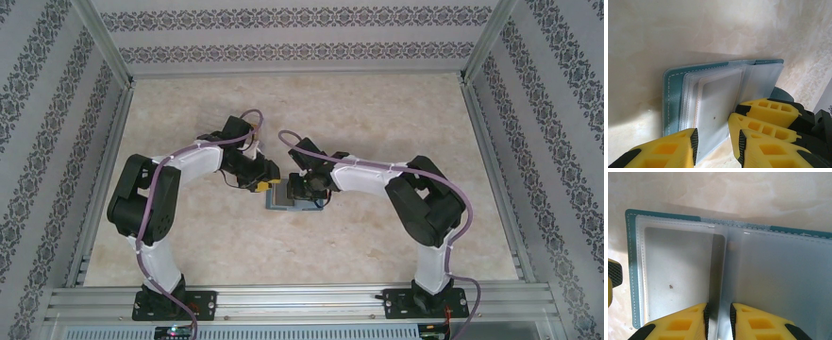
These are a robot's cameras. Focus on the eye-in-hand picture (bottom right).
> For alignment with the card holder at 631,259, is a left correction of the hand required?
Yes.
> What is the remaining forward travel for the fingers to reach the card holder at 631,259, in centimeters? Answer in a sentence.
The approach-axis offset between the TCP and the card holder at 631,259 is 2.8 cm.
